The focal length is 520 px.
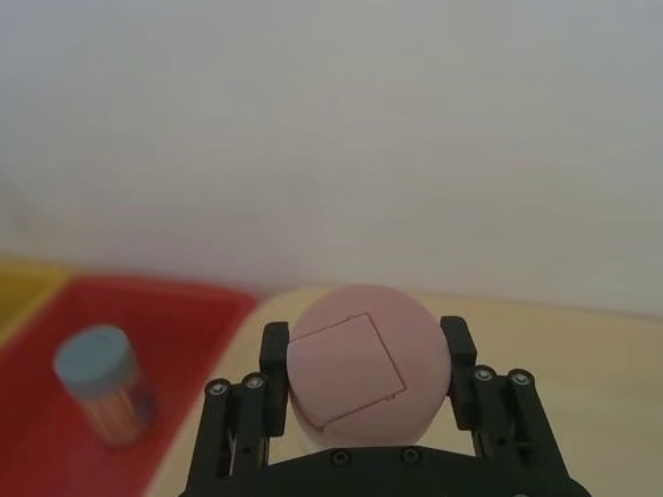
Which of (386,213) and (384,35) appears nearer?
(384,35)

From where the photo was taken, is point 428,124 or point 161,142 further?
point 161,142

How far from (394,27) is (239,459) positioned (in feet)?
0.76

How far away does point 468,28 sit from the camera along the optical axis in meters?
0.26

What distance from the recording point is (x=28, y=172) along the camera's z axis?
46.4cm

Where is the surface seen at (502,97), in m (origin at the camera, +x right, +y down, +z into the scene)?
(0.094, -0.083, 0.277)

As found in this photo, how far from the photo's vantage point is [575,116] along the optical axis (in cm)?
26.9

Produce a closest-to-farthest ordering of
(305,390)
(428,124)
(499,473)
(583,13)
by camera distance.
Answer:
(499,473) → (305,390) → (583,13) → (428,124)

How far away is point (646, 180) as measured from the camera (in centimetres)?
27.6

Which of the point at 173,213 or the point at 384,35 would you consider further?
the point at 173,213

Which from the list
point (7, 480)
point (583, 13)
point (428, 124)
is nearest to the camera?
point (583, 13)

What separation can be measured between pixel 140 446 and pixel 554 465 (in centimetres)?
34.3

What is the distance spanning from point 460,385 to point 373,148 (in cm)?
20.4

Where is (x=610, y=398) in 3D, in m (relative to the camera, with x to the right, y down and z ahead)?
(0.195, 0.105, 0.361)

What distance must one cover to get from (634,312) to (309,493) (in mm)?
299

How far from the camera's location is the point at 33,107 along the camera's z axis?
41.2 cm

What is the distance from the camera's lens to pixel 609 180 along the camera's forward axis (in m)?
0.28

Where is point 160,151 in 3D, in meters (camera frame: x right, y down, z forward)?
(-0.130, -0.074, 0.394)

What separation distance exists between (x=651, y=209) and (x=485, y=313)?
12.7 cm

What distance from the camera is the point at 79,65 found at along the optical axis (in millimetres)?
370

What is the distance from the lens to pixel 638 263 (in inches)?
12.11

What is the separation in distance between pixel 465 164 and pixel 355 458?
0.759 ft

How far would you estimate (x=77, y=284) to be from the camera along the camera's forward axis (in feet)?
1.51
